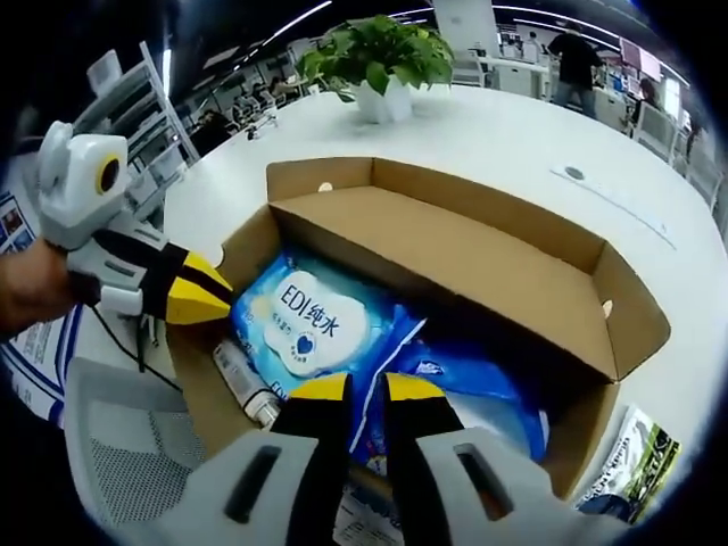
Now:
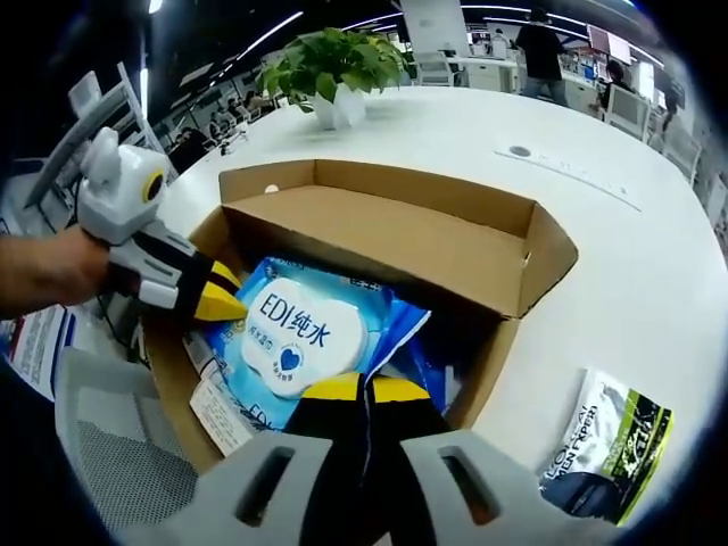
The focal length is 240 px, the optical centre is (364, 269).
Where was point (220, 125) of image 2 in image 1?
[242, 109]
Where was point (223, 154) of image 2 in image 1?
[250, 138]
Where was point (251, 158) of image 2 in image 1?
[287, 147]
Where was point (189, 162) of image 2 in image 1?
[212, 144]
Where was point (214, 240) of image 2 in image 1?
[260, 244]
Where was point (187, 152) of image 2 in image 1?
[209, 135]
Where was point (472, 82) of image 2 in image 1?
[503, 84]
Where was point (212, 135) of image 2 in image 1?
[234, 119]
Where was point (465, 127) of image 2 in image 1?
[518, 139]
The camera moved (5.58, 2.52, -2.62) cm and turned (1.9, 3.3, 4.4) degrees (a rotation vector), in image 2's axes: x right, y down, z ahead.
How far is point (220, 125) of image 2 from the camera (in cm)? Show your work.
Match in image 1: (242, 109)
Lens distortion: too large to triangulate
Estimated depth ≈ 428.3 cm
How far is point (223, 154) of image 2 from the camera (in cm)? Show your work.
Match in image 1: (250, 138)
Lens distortion: too large to triangulate
Estimated depth ≈ 88.9 cm
